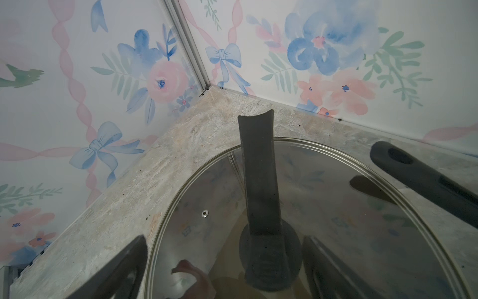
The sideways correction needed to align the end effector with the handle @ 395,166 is 18.7 centimeters to the right.
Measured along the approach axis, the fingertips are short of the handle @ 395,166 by 9.9 centimeters.
